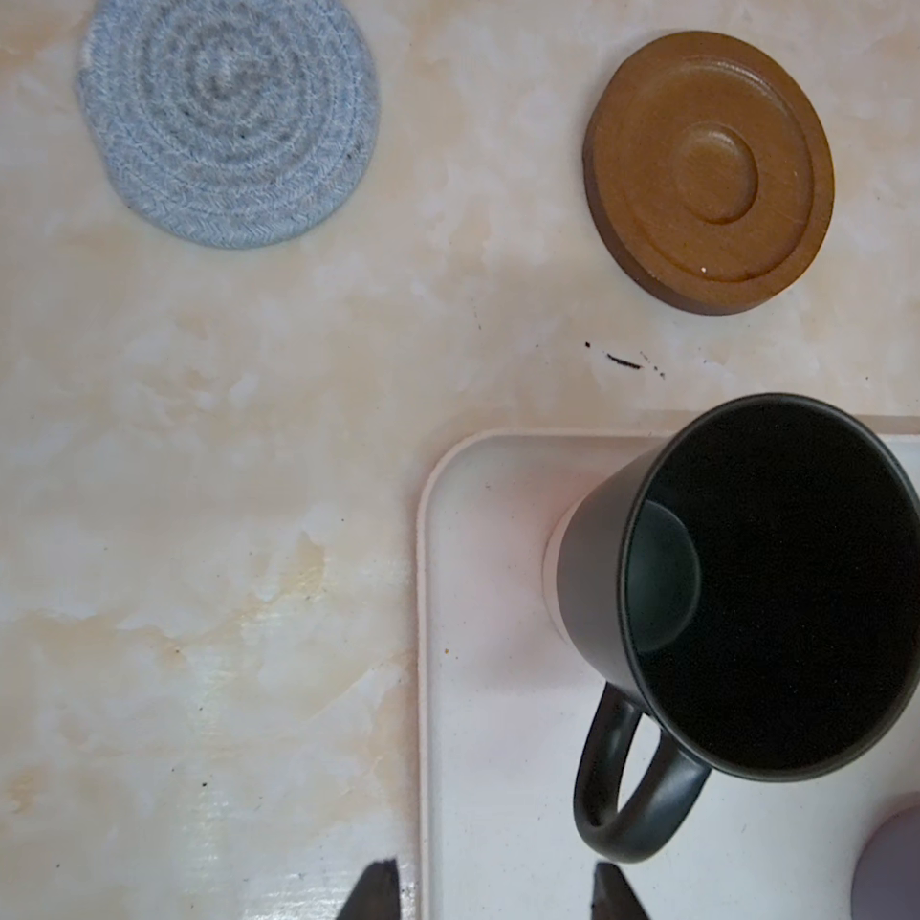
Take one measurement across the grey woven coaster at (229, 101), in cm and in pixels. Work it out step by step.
Physical span ≈ 10.5 cm
Opposite edges: (80, 106), (379, 106)
Apparent span = 379 - 80 = 299 px
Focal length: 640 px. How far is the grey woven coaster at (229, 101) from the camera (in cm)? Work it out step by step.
Depth = focal length × physical span / apparent span = 640 × 10.5 / 299 = 22.5 cm
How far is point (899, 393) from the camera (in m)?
0.290
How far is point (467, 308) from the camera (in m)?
0.255
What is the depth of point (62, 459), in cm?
22.5
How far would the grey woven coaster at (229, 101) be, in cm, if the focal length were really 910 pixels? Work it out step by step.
Depth = focal length × physical span / apparent span = 910 × 10.5 / 299 = 32.0 cm
